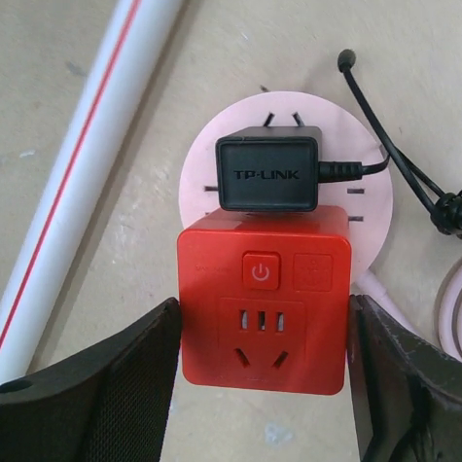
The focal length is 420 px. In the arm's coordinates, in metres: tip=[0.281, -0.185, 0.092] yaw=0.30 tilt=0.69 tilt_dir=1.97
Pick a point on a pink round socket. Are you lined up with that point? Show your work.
Pink round socket: at (364, 196)
Where the gripper would land if lowered vertically: (271, 300)
Offset right in the image: about 0.038 m
Offset up in the image: about 0.032 m
Image right, in the arm's axes = (cos(yaw), sin(yaw)) = (cos(0.30), sin(0.30)) = (0.955, 0.296)
Image up, in the arm's axes = (-sin(yaw), cos(yaw)) = (-0.296, 0.955)
Move = offset right * image right + offset up * image up = 0.038 * (0.955, 0.296) + 0.032 * (-0.296, 0.955) = (0.027, 0.042) m
Target = tip + move = (0.281, -0.185) + (0.027, 0.042) = (0.308, -0.143) m
Length of the move = sqrt(0.027^2 + 0.042^2) = 0.050 m
Lined up (within 0.02 m)? 0.050 >= 0.02, so no
